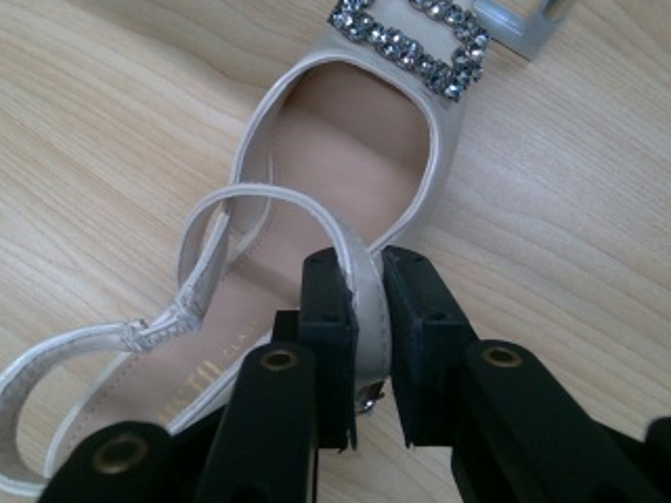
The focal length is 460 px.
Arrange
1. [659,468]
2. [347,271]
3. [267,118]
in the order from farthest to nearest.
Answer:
[267,118]
[347,271]
[659,468]

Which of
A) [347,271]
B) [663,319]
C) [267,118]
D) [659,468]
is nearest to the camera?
[659,468]

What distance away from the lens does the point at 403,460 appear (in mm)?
190

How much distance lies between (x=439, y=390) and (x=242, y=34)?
18.3 centimetres

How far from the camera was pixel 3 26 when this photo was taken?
7.96 inches

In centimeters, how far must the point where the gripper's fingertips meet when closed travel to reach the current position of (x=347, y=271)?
1.6

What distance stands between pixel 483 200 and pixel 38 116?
0.656 ft

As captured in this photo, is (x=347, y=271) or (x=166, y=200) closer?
(x=347, y=271)

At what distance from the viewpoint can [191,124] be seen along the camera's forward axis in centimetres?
19.9

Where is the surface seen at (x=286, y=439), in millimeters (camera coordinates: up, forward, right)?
(-23, 56, -6)

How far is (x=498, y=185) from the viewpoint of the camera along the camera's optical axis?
0.199 meters

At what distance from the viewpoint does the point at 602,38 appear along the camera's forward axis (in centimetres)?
20.4

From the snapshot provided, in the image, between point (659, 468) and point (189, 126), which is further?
point (189, 126)

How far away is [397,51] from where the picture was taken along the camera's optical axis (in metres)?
0.162

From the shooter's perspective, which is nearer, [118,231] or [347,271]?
[347,271]

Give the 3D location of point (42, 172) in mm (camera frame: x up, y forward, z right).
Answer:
(35, 197, -129)

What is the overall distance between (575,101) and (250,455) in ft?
0.683

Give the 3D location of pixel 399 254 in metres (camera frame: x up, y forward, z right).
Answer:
(-0.001, 0.114, 0.016)

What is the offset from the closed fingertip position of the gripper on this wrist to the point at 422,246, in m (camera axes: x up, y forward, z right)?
(0.009, 0.084, 0.031)

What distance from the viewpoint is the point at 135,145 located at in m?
0.198

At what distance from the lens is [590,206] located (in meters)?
0.198

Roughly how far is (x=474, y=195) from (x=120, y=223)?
154 millimetres

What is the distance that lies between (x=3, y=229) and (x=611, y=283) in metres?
0.264

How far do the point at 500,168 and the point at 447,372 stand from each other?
0.470ft

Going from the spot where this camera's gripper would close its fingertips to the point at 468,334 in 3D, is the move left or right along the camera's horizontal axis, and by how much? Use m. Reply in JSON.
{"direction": "right", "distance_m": 0.017}

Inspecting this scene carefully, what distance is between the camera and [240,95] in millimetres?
200

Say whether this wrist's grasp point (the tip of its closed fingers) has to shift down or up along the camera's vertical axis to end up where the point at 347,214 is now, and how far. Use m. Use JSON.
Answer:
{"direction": "up", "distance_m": 0.022}
